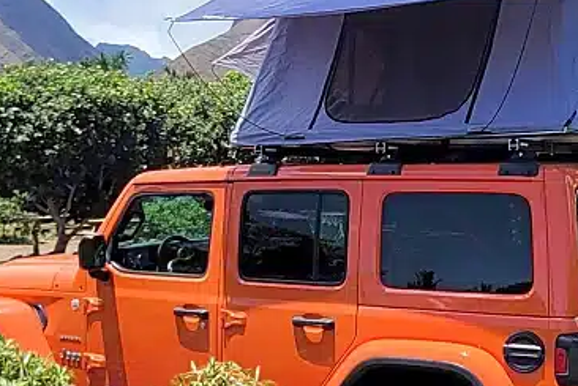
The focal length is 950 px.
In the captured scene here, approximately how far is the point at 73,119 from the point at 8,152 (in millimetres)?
1246

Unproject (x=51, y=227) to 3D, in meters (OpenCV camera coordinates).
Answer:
(-5.90, 0.86, 24.16)

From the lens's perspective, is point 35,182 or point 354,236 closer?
point 354,236

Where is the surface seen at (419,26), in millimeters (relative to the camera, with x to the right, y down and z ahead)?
(751, -954, 5472)

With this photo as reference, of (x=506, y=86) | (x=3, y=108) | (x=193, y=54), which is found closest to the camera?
(x=506, y=86)

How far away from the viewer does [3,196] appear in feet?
77.5

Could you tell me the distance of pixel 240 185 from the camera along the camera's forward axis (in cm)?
518

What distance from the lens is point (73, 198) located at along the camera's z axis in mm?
18024

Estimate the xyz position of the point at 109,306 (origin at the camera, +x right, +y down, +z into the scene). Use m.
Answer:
(-1.04, 0.66, 5.59)

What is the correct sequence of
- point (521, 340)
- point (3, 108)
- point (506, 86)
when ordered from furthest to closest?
point (3, 108) > point (506, 86) > point (521, 340)

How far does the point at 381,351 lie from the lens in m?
4.47

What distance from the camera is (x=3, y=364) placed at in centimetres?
447

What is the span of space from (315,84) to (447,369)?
2103 millimetres

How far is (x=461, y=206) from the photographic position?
14.6 feet

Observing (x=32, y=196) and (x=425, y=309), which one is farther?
(x=32, y=196)

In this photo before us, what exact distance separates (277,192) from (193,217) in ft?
1.93

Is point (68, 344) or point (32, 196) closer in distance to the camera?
point (68, 344)

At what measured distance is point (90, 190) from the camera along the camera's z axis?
18374mm

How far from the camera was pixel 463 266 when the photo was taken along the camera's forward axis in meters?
4.42

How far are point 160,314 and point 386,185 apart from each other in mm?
1546

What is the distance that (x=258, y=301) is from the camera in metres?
4.98

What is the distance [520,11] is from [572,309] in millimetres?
1739

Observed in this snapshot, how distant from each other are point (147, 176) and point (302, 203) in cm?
110
